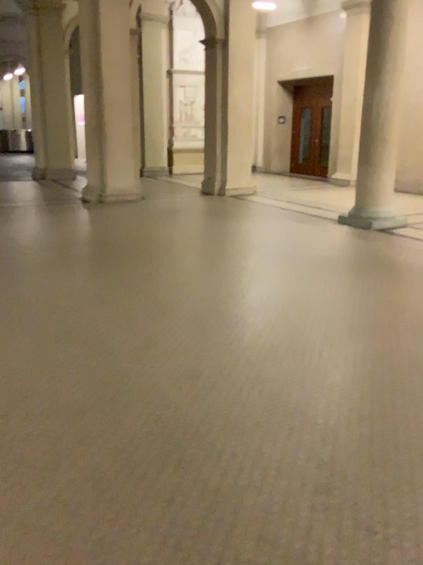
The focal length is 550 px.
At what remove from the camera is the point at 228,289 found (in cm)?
499

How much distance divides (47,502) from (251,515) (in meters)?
0.81

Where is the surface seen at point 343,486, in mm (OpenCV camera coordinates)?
(561, 862, 2371)

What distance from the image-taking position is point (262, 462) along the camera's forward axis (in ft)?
8.27

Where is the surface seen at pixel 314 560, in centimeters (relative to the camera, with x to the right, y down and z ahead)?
(36, 97, 198)

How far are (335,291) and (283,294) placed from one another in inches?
19.4

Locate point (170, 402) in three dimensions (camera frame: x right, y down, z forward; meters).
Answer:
(-0.22, 0.65, 3.05)

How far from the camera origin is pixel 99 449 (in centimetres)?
262

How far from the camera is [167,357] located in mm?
3604

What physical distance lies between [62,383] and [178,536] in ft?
4.66

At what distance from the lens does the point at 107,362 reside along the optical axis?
352 centimetres

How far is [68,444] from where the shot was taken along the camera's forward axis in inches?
105

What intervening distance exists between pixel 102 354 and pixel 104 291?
4.40ft

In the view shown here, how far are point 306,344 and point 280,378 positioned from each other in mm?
578

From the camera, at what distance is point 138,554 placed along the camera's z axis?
2000 millimetres

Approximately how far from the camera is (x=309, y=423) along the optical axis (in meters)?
2.85

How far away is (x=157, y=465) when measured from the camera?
2.50m
